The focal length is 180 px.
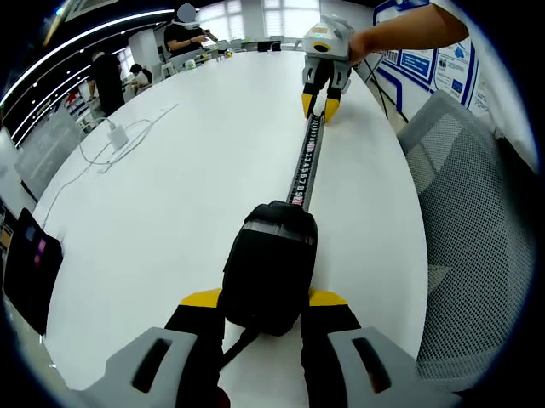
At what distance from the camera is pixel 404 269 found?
14.5cm

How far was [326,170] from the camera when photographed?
0.230 meters

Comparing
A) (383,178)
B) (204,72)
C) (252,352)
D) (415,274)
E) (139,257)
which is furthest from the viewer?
(204,72)

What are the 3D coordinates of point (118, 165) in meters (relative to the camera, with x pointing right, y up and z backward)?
(-0.321, 0.091, -0.281)

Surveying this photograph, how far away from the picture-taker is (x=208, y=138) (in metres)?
0.292

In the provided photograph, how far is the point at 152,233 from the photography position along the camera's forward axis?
0.186 metres

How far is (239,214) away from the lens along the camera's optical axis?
19.6 centimetres

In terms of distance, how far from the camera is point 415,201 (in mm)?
193

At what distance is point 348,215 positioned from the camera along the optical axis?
0.619ft

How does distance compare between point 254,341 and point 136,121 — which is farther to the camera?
point 136,121

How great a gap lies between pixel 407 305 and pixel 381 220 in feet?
0.343

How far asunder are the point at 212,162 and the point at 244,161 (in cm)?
4.9

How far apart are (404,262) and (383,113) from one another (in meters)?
0.393

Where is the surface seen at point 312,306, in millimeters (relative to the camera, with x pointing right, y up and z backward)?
(23, -53, -84)

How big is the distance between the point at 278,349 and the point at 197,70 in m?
1.256

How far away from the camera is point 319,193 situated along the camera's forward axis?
0.209 metres

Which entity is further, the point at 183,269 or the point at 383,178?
the point at 383,178
